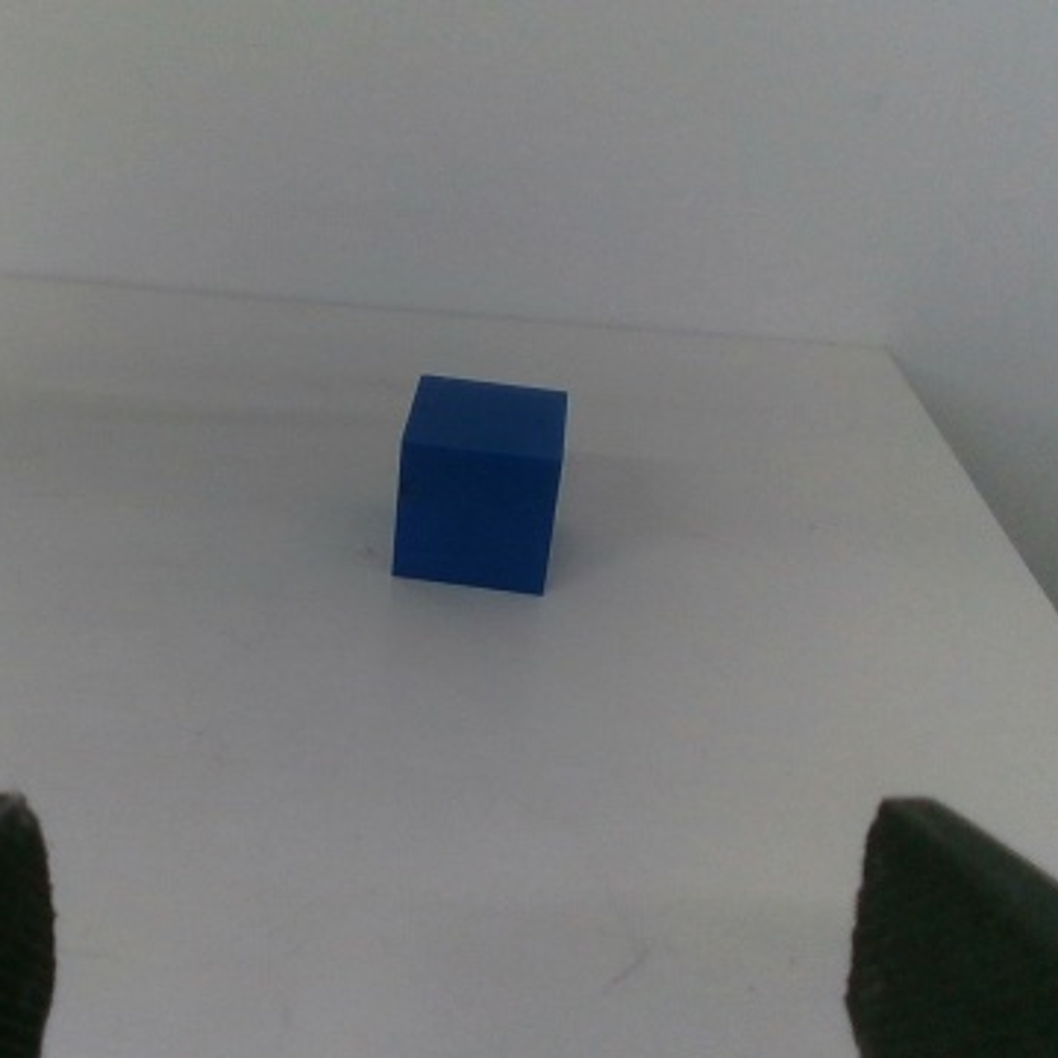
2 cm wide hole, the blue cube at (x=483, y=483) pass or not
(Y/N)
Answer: N
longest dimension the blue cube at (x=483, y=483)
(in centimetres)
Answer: 7.2 cm
